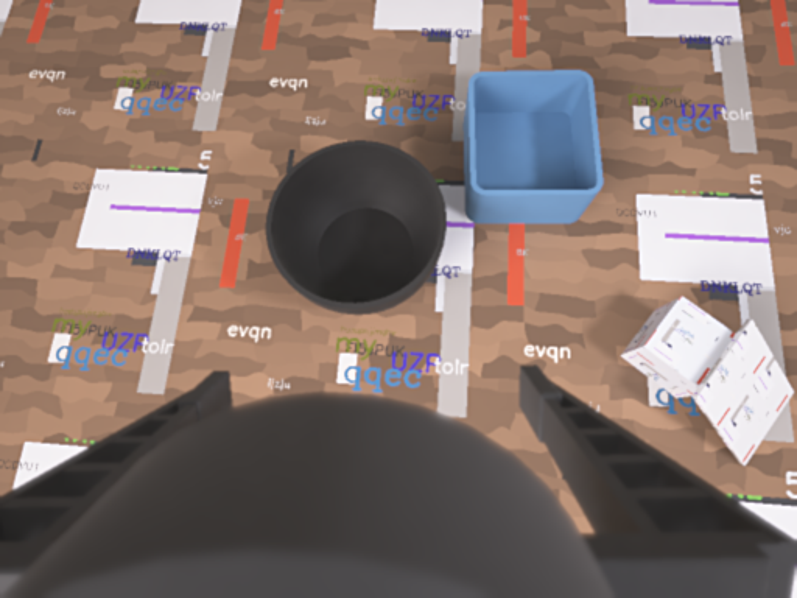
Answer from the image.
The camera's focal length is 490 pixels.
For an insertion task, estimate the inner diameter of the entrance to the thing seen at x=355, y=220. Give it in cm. 15.1
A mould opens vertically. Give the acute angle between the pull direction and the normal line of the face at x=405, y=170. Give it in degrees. 84
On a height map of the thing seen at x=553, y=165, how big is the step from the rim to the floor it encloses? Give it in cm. 5.9
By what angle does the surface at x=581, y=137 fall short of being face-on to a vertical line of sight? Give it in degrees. 90
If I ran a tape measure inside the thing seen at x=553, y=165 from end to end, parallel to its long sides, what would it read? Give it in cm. 12.7
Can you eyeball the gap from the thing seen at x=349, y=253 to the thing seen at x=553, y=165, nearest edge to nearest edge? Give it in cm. 3.5
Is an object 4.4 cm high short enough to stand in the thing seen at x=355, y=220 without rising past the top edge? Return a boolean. True
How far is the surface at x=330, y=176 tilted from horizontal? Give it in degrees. 76
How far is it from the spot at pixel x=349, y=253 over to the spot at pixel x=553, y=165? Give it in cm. 23.9
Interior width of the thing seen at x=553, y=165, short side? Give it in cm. 11.2
